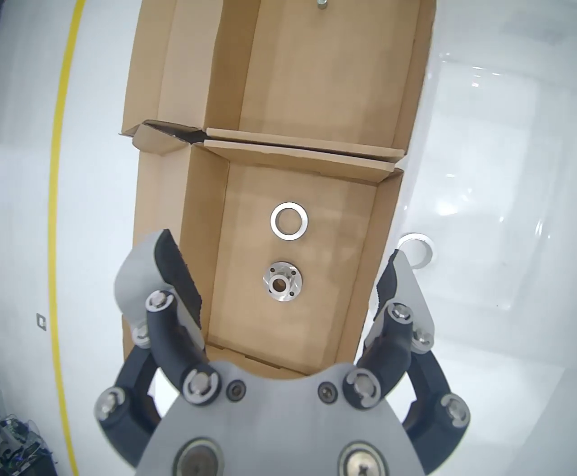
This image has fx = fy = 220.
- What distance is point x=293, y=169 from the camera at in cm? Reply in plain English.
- From the lens, point x=293, y=169 is about 28.2 centimetres away.
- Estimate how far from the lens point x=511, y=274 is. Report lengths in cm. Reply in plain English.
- The depth of point x=511, y=274 is 23.7 centimetres.
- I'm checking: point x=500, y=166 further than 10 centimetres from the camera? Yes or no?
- Yes
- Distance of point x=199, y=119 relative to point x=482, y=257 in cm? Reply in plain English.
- From point x=482, y=257 to point x=199, y=119 it is 36.9 centimetres.
